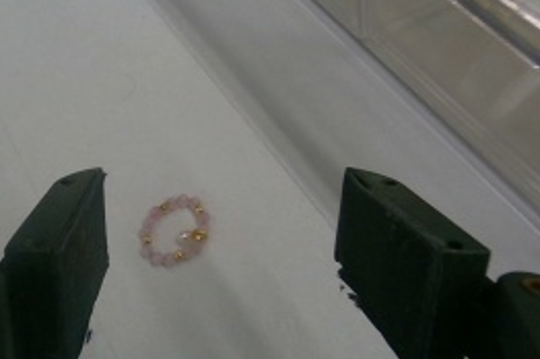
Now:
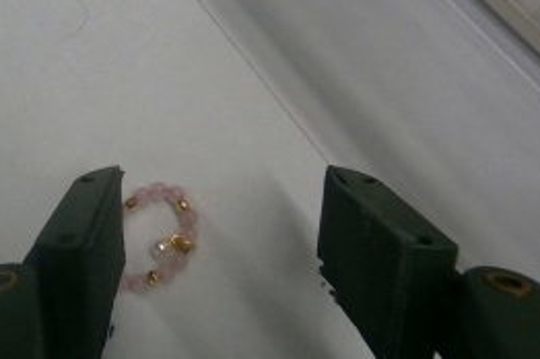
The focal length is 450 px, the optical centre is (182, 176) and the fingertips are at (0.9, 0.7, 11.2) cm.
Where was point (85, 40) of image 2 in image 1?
[133, 101]
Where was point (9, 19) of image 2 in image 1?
[81, 86]
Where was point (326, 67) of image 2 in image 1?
[300, 124]
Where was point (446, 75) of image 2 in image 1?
[383, 133]
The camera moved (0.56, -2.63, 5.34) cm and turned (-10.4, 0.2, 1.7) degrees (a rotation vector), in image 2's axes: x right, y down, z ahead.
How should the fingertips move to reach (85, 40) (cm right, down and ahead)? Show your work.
In image 1: (133, 101)
Lens distortion: small
With the camera's turn undone = (133, 101) rotated by (10.4, -0.2, -1.7) degrees = (125, 15)
Parallax in x = 125 - 85 = 40 px
Pixels from centre = 125 - 182 = -57 px
Depth = (focal length × move right - pixels from centre × move ahead) / parallax = (450 × 0.56 - (-57) × 5.34) / 40 = (252 - (-304.38)) / 40 = 556.38 / 40 = 13.9 cm
Right of the camera = (x - centre x) × depth / focal length = (85 - 182) × 13.9 / 450 = -3.0 cm
Down from the camera = (y - centre y) × depth / focal length = (40 - 176) × 13.9 / 450 = -4.2 cm
From the fingertips = (right, down, depth) - fingertips = (-3.0, -4.2, 13.9) - (0.9, 0.7, 11.2) = (-3.9, -4.9, 2.7) cm
Would closing now pinch that exact spot? no
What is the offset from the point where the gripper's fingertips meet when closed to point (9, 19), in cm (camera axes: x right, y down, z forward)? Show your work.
In image 1: (81, 86)
Lens distortion: small
With the camera's turn undone = (81, 86) rotated by (10.4, -0.2, -1.7) degrees = (70, 0)
Parallax in x = 70 - 9 = 61 px
Pixels from centre = 70 - 182 = -112 px
Depth = (focal length × move right - pixels from centre × move ahead) / parallax = (450 × 0.56 - (-112) × 5.34) / 61 = (252 - (-598.08)) / 61 = 850.08 / 61 = 13.9 cm
Right of the camera = (x - centre x) × depth / focal length = (9 - 182) × 13.9 / 450 = -5.3 cm
Down from the camera = (y - centre y) × depth / focal length = (19 - 176) × 13.9 / 450 = -4.8 cm
From the fingertips = (right, down, depth) - fingertips = (-5.3, -4.8, 13.9) - (0.9, 0.7, 11.2) = (-6.2, -5.5, 2.7) cm
Would closing now pinch that exact spot? no
